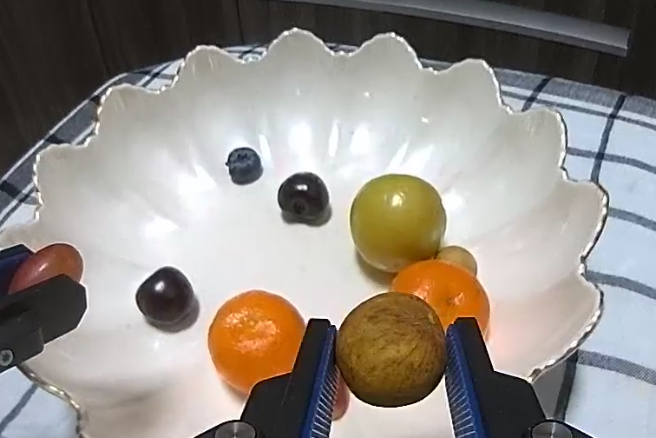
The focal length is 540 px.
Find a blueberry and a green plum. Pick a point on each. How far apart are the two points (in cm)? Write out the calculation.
Blueberry: pixel (303, 196), depth ≈ 29.1 cm
Green plum: pixel (399, 212), depth ≈ 25.0 cm
Offset in the image plane ≈ 5.2 cm
Depth offset = 29.1 − 25.0 = 4.1 cm
Straight-line distance = √(offset in the image plane² + depth offset²) = √(5.2² + 4.1²) = 6.6 cm
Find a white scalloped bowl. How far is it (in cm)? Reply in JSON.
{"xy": [144, 196], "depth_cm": 29.7}
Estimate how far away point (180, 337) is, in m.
0.24
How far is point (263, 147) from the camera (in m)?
0.34
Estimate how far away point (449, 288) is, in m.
0.22
